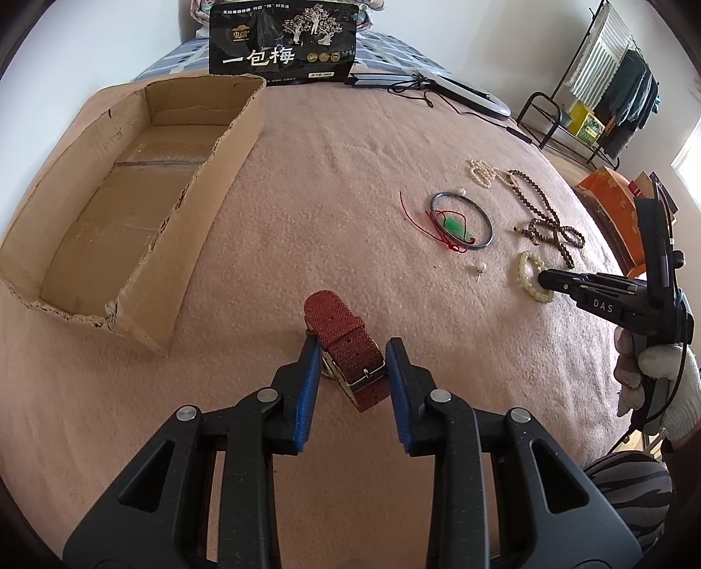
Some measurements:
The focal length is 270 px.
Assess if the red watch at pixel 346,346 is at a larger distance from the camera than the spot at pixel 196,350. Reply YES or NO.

NO

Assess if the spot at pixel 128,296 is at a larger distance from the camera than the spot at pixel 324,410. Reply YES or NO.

NO

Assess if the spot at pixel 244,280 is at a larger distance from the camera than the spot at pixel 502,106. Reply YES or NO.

NO

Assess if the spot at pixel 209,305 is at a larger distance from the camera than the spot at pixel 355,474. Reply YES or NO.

YES

